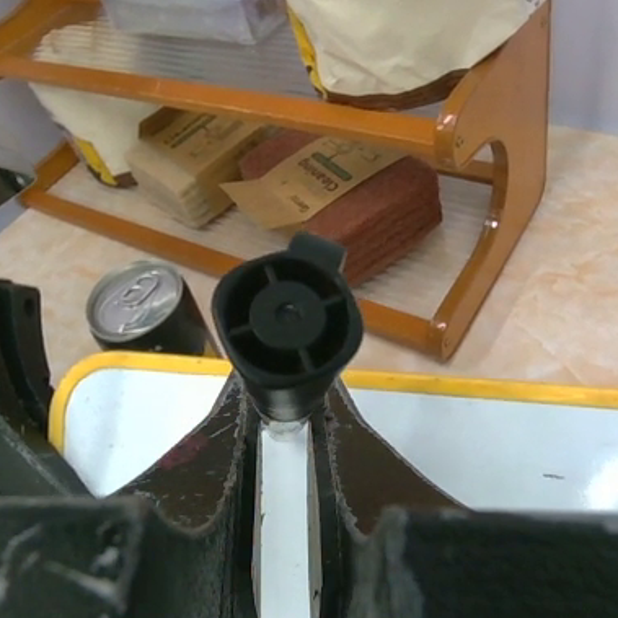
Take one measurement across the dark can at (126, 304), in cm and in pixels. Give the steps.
True size ≈ 5.8 cm
Endpoints: (88, 302), (197, 310)
Size in pixels = √((197 − 88)² + (310 − 302)²) = 109 px
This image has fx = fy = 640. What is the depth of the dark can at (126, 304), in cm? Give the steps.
Distance = focal length × true size / size in pixels = 640 × 5.8 / 109 = 34.1 cm
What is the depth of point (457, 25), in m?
0.333
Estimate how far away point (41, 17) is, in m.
0.622
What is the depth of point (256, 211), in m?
0.467
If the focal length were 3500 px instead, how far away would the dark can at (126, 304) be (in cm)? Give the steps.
Distance = focal length × true size / size in pixels = 3500 × 5.8 / 109 = 186.2 cm
